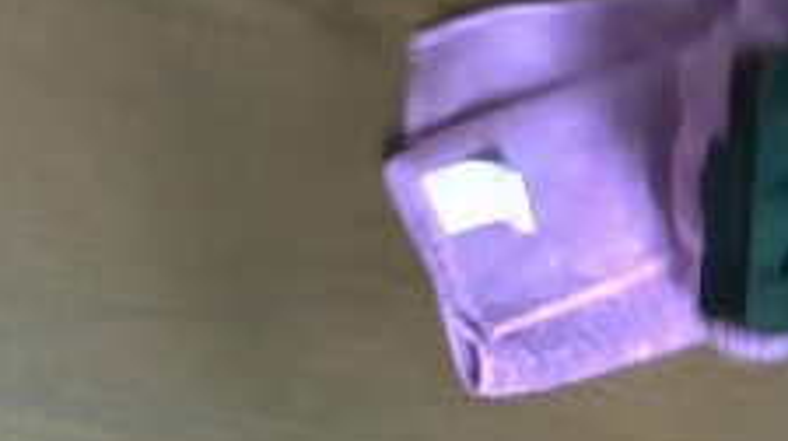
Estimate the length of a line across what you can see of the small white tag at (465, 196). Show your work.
Real size ≈ 3.3 cm
Edge pixels: (429, 196), (527, 196)
Size in the image = 527 - 429 = 98 px
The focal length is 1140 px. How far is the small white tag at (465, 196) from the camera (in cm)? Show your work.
Depth = focal length × real size / size in the image = 1140 × 3.3 / 98 = 38.4 cm
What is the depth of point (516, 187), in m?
0.373
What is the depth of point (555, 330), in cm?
37.2
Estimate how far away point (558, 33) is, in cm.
38.8
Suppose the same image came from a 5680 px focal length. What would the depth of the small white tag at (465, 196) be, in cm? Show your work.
Depth = focal length × real size / size in the image = 5680 × 3.3 / 98 = 191.3 cm
